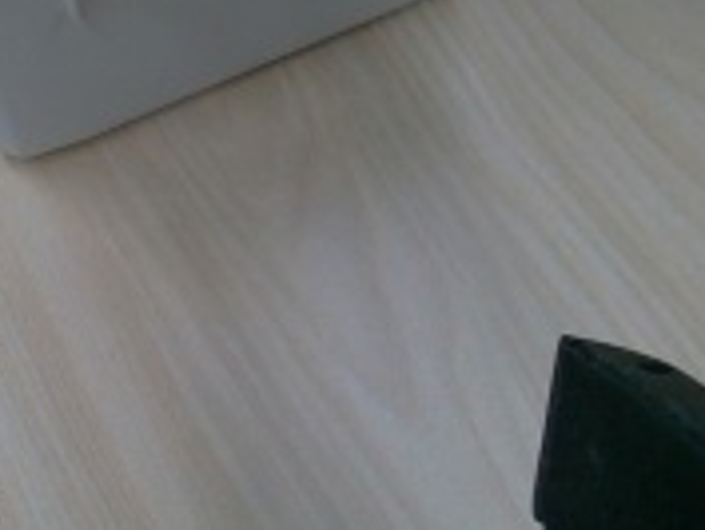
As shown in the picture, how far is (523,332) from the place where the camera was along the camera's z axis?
9.94 inches

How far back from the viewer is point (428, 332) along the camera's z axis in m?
0.246

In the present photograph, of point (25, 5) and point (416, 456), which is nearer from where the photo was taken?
point (25, 5)

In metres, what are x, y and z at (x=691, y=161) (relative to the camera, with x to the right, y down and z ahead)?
(0.097, -0.030, 0.283)

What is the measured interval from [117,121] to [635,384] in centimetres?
18.2

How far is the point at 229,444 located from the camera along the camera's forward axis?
0.224 meters

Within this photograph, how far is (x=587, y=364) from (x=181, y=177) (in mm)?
170

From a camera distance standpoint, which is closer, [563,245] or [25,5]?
[25,5]

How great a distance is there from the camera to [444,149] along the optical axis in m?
0.267

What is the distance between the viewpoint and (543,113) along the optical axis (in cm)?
27.8

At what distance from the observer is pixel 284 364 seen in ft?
0.769

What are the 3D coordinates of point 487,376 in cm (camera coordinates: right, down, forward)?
(3.5, 3.1, 24.6)

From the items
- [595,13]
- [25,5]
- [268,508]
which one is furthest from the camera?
[595,13]

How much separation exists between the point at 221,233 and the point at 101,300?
39mm

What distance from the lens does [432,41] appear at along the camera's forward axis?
0.278 m

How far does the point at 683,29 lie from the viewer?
29.9 cm

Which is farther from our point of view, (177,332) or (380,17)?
(380,17)

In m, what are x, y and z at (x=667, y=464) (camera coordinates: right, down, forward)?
(0.028, 0.018, 0.084)

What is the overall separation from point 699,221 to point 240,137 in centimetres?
13.5

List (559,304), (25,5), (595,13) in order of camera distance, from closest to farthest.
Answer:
(25,5) → (559,304) → (595,13)

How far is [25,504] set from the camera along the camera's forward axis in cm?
20.6

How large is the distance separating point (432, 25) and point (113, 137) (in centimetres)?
10.4

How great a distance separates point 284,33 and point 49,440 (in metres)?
0.128
